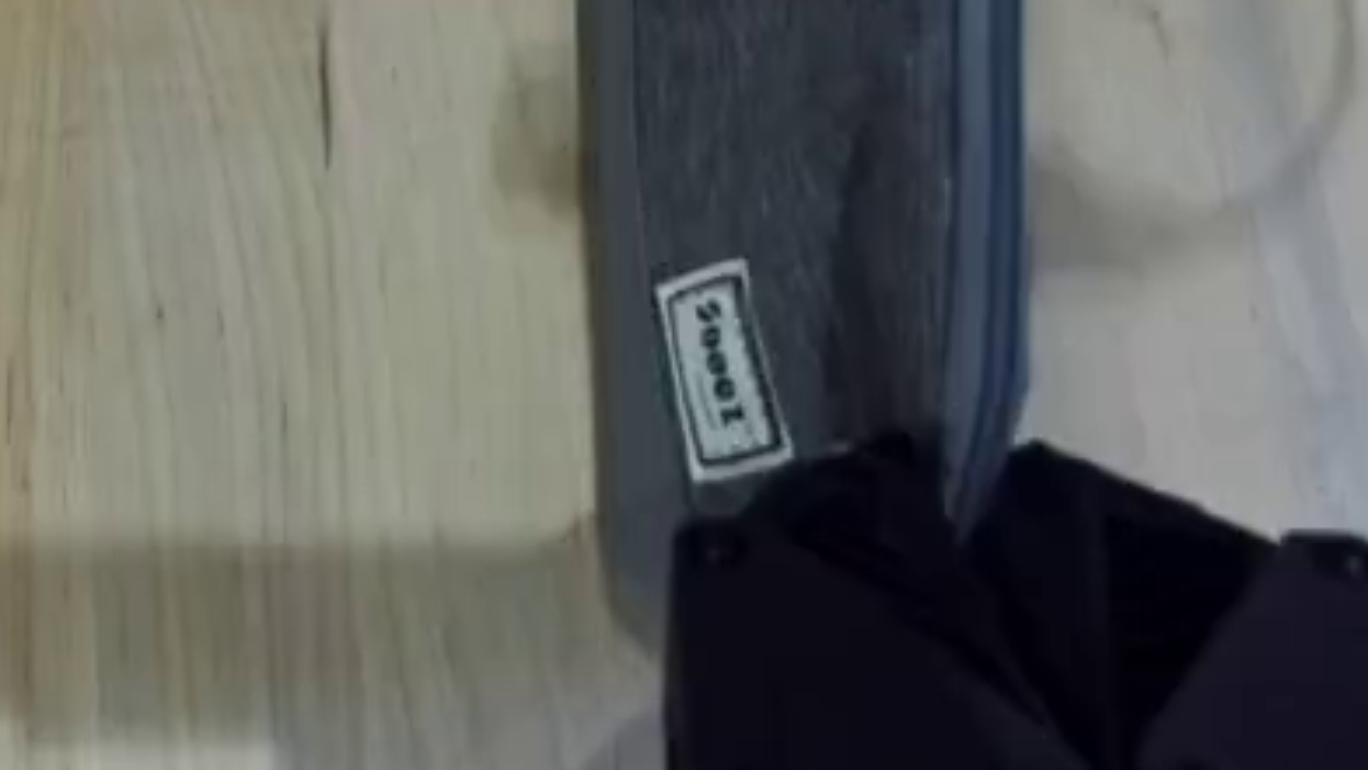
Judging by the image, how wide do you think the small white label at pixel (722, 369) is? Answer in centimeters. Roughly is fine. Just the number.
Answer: 2
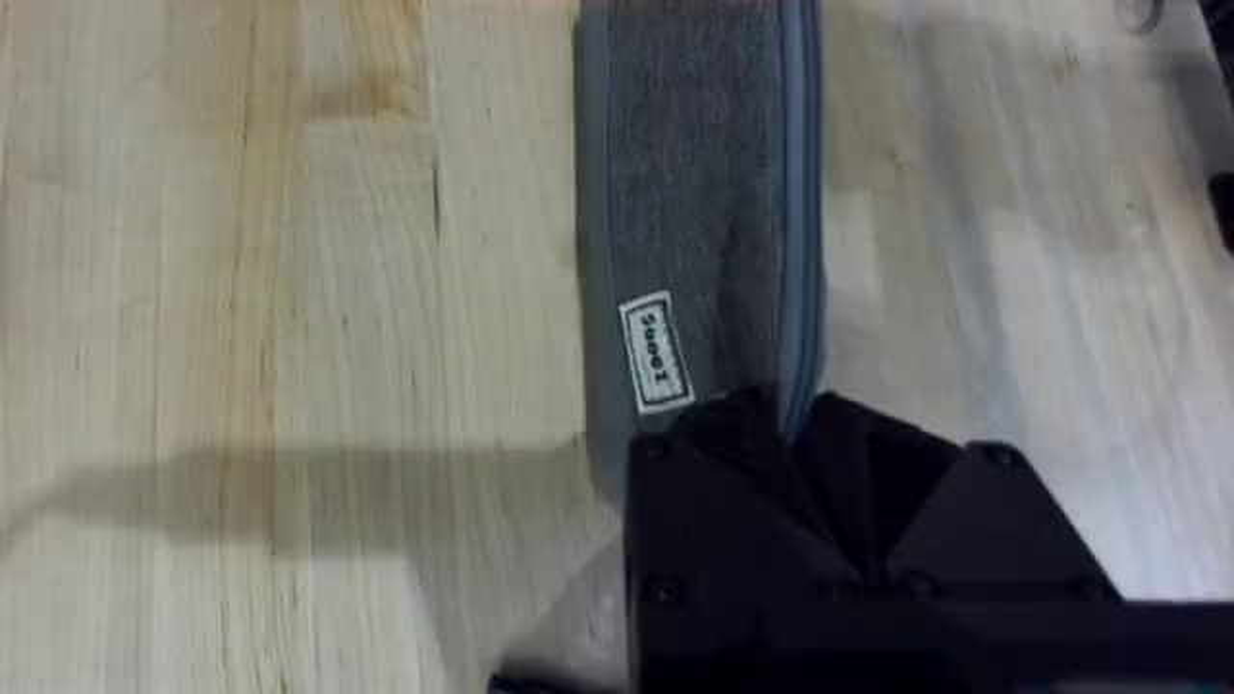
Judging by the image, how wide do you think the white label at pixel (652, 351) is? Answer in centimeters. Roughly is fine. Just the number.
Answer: 2
